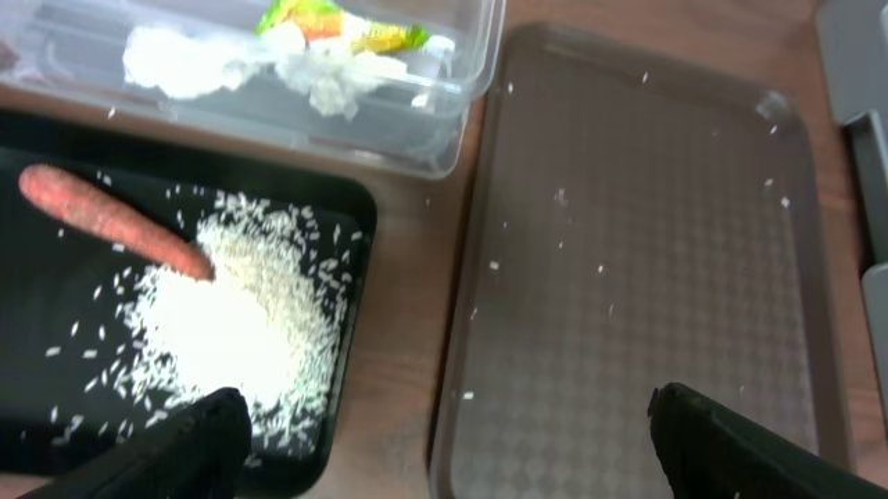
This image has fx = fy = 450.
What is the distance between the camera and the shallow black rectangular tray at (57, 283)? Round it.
27 cm
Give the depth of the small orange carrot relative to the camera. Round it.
27 cm
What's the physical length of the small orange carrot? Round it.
13 cm
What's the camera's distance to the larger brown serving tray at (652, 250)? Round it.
36 cm
